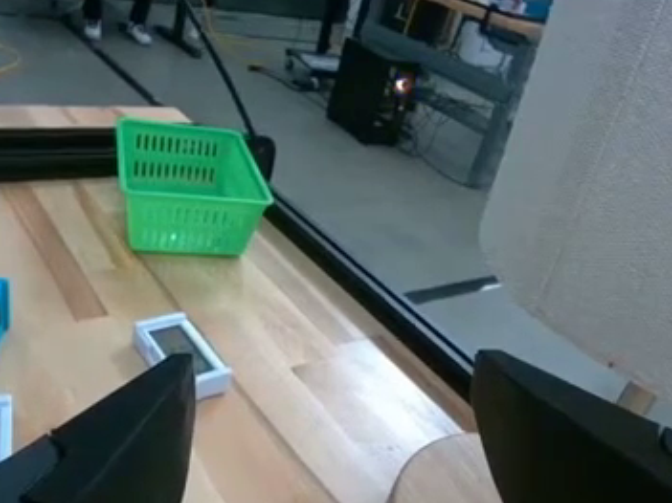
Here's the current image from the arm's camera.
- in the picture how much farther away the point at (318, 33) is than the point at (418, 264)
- Roughly 2.66 meters farther from the camera.
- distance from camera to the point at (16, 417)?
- The camera is 0.30 meters from the point at (16, 417).
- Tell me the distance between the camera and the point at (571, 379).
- The point at (571, 379) sits about 2.01 meters away.
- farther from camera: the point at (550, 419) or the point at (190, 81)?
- The point at (190, 81) is the farther one.
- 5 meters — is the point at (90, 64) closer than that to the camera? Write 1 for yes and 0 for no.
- 1
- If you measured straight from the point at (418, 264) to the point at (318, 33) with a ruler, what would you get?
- Close to 3.24 meters.
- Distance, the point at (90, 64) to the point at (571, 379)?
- Close to 2.93 meters.
